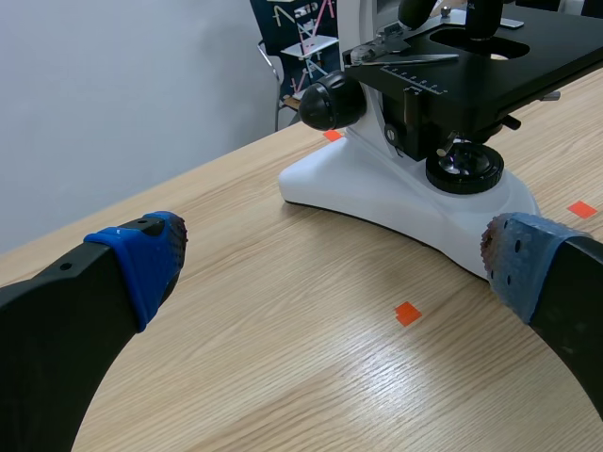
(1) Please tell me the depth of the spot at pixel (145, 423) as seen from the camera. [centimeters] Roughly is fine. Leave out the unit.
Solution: 31
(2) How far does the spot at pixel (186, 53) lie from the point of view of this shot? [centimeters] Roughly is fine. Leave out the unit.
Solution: 134
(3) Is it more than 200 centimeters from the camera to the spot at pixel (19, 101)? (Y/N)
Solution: N
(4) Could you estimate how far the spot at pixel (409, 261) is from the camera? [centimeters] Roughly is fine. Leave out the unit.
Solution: 37
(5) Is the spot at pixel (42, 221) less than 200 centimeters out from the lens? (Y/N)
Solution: Y
